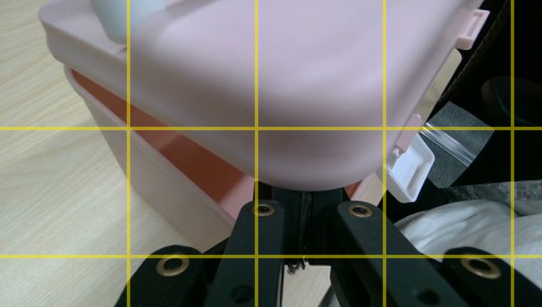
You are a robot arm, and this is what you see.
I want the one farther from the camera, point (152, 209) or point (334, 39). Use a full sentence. When point (152, 209) and point (334, 39) are compared by camera distance, the farther is point (152, 209).
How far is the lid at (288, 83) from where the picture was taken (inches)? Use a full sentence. In camera coordinates, the lid at (288, 83) has a depth of 2.7 inches.
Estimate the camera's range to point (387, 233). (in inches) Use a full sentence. By my estimate, point (387, 233) is 2.5 inches from the camera.
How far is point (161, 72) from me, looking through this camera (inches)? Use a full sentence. The depth of point (161, 72) is 3.0 inches.
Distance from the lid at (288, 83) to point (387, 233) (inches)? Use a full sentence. The real-world distance between point (387, 233) and the lid at (288, 83) is approximately 1.7 inches.
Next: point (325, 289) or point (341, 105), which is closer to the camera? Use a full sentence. Weighing point (325, 289) against point (341, 105) for camera distance, the nearer is point (341, 105).
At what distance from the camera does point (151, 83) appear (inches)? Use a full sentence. The camera sees point (151, 83) at a depth of 3.2 inches.
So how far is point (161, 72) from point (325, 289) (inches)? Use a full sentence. The Euclidean distance from point (161, 72) to point (325, 289) measures 8.5 inches.
